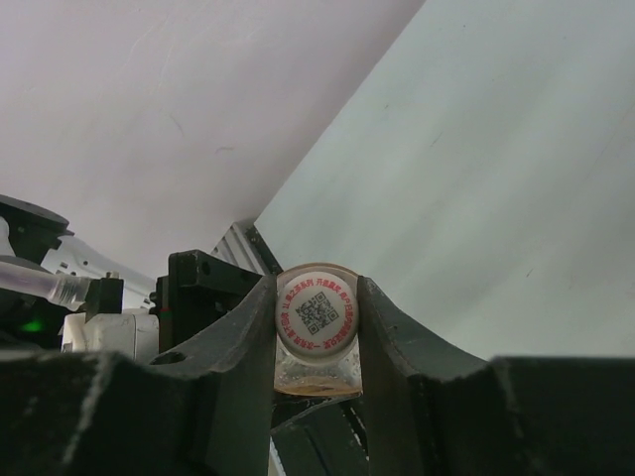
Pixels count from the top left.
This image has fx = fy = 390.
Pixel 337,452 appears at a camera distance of 47 centimetres.
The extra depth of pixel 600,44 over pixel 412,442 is 39 centimetres.
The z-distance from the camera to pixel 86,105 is 60 centimetres.
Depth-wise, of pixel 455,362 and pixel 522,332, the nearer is pixel 455,362.
